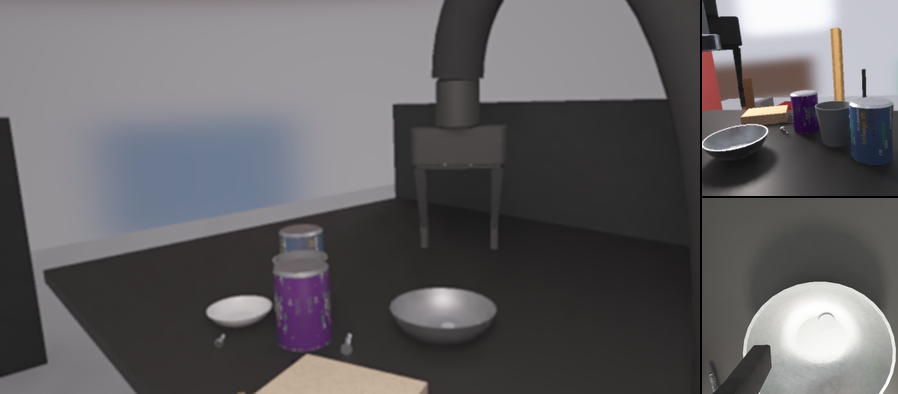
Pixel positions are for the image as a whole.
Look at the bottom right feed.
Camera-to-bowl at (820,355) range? The depth is 23.2 cm.
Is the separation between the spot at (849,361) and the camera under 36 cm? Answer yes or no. yes
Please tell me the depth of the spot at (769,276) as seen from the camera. About 22.6 cm.
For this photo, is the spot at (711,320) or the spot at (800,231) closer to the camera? The spot at (800,231) is in front.
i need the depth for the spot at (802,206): The depth is 20.6 cm.
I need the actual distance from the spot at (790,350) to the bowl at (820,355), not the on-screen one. About 3.4 cm, straight-line.
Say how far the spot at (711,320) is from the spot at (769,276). That's roughly 8.2 cm.
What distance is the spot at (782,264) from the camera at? Around 22.1 cm.
